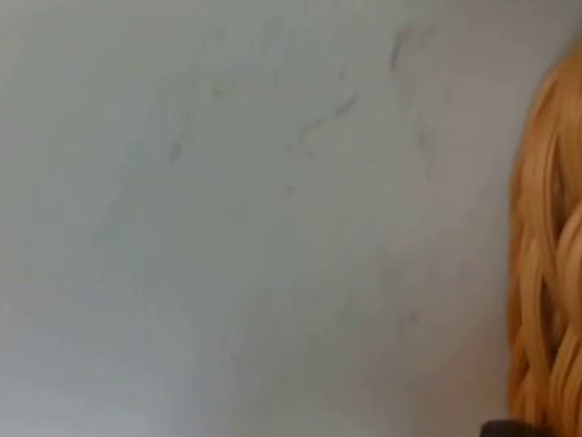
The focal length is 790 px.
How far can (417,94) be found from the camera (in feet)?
0.409

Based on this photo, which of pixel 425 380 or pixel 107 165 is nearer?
pixel 107 165

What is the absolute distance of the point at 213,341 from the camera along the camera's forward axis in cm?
11.9

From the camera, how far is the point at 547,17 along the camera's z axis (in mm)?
130

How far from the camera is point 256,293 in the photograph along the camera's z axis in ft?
0.395

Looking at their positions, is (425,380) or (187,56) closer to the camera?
(187,56)

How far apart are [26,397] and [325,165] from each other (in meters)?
0.055

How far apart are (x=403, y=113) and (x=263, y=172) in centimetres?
2.4

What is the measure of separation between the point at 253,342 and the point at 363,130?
36 mm

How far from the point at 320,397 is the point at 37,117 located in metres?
0.060

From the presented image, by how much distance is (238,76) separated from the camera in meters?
0.115

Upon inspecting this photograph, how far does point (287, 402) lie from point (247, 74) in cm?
5.1

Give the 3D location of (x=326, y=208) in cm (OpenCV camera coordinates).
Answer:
(0.5, -0.1, 12.2)

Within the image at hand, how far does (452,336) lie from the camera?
133mm

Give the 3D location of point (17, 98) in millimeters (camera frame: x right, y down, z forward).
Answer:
(-36, -16, 106)

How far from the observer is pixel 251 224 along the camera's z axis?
0.390 feet

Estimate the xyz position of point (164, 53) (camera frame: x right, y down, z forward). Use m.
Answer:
(-0.018, -0.023, 0.111)

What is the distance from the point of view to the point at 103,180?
111 millimetres

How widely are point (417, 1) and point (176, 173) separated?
0.044m

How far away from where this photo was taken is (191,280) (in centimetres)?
11.7
